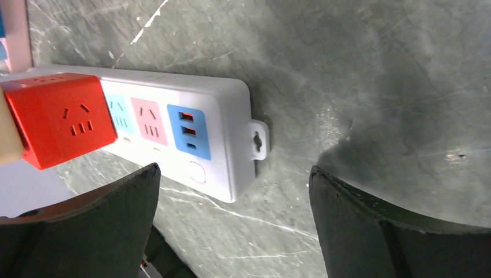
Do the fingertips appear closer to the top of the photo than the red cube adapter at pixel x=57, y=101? Nope
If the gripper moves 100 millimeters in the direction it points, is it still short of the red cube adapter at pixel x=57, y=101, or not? Nope
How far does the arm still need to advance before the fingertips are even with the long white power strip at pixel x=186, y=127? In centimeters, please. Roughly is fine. About 3 centimeters
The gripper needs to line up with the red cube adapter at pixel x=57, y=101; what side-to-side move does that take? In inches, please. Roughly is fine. 5 inches to the left
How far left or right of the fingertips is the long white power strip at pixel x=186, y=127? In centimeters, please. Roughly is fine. 3 centimeters to the left
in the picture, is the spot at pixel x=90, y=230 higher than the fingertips Nope
